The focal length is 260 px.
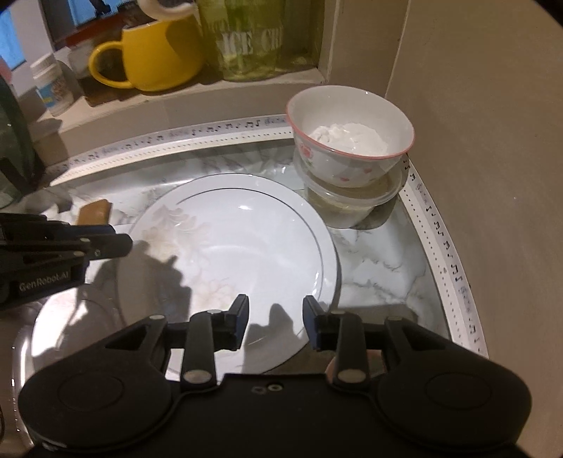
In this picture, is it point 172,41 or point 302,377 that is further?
point 172,41

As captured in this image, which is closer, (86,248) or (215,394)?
(215,394)

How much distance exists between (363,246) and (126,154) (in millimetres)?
302

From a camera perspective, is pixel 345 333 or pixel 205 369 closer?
pixel 205 369

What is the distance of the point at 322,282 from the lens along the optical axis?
0.735 feet

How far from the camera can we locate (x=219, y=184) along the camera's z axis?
27.3cm

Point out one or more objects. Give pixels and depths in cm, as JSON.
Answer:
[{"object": "bowl", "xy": [348, 141], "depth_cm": 24.6}]

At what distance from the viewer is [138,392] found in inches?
1.82

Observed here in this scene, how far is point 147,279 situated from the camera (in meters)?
0.232

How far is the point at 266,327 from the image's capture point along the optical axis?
8.66 inches

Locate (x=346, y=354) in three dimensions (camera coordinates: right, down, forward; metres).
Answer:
(0.020, 0.032, 0.068)

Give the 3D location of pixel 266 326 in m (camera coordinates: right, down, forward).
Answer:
(-0.008, 0.076, 0.221)

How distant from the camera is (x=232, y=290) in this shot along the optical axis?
0.239 m

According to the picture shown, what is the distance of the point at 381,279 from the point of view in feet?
0.857

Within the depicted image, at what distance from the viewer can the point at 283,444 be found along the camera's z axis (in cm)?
3.8

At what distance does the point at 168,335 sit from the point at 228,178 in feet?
0.702

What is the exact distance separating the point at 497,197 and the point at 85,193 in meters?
0.464
